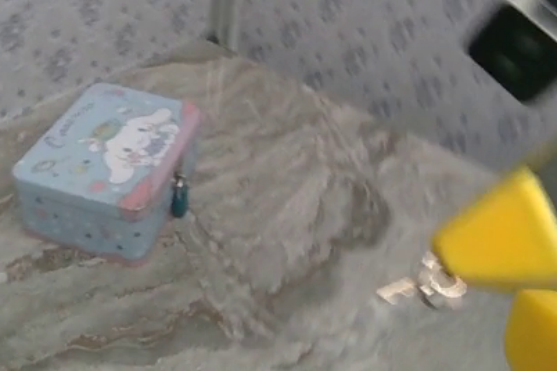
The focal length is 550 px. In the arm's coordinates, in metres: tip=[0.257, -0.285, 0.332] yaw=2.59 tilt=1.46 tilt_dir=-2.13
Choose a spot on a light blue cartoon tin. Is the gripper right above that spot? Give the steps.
Light blue cartoon tin: at (101, 182)
Where the gripper would land: below the picture
Gap right in the picture ≈ -0.099 m
Gap up in the picture ≈ 0.313 m
Picture right, in the arm's axes = (cos(yaw), sin(yaw)) = (cos(2.59), sin(2.59)) = (-0.852, 0.524)
Picture up, in the arm's axes = (-sin(yaw), cos(yaw)) = (-0.524, -0.852)
Move = gap right × picture right + gap up × picture up = -0.099 × (-0.852, 0.524) + 0.313 × (-0.524, -0.852) = (-0.080, -0.319) m
New position = tip + move = (0.257, -0.285) + (-0.080, -0.319) = (0.177, -0.604) m
Distance to move = √((-0.080)² + (-0.319)²) = 0.329 m
Lined up (within 0.02 m)? 0.329 ≥ 0.02, so no
